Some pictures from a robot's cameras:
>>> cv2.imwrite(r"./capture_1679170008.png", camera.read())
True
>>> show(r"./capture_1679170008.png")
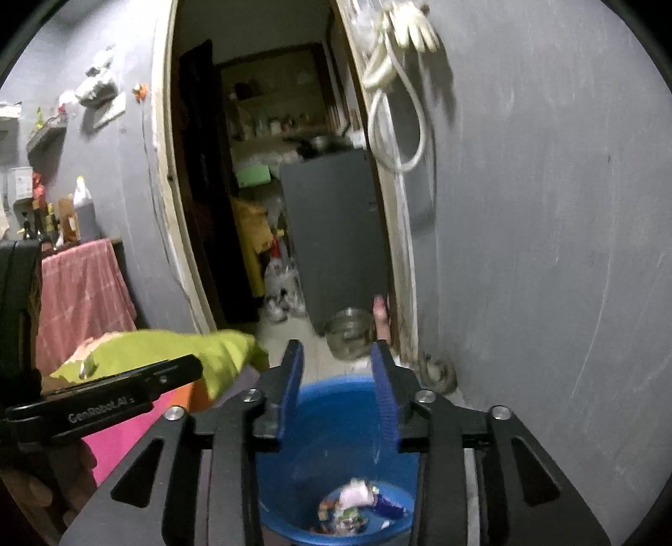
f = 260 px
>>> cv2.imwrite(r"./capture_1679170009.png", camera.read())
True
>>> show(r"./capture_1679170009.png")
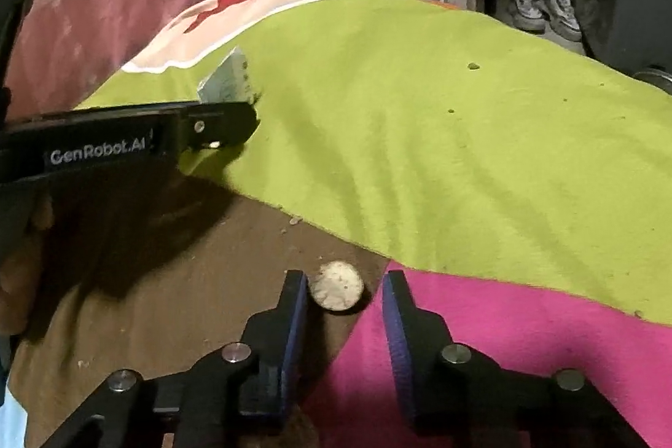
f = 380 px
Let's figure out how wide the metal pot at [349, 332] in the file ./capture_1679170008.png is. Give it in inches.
Looks like 8.3 in.
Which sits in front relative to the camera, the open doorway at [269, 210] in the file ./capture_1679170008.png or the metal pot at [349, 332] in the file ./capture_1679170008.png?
The metal pot is closer to the camera.
